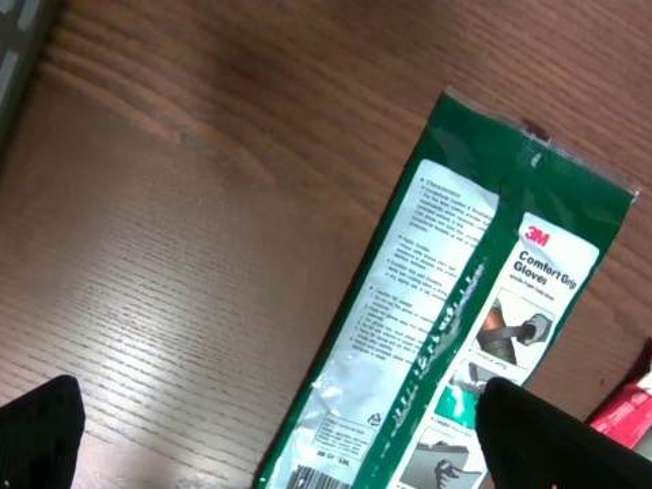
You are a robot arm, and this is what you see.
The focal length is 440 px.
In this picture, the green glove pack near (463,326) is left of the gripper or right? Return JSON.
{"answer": "right"}

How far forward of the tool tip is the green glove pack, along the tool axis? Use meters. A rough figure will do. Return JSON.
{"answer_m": 0.14}

